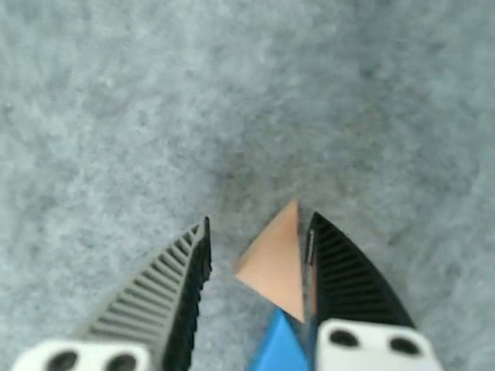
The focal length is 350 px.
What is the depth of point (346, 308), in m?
0.08
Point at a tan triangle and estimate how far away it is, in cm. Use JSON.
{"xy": [274, 262], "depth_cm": 13.2}
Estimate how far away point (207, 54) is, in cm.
12.4
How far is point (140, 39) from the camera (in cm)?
12.5
